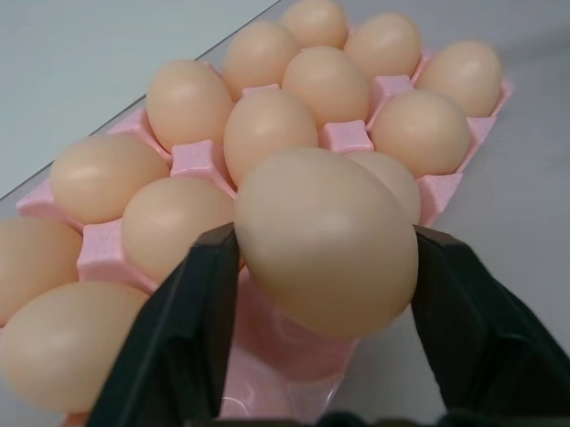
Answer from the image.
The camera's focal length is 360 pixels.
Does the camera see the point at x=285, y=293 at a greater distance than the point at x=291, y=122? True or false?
False.

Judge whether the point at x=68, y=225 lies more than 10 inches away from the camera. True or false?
False.

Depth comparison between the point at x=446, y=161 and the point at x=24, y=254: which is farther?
point at x=446, y=161

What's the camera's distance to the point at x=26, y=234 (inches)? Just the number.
4.7

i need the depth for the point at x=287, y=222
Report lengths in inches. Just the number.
3.2

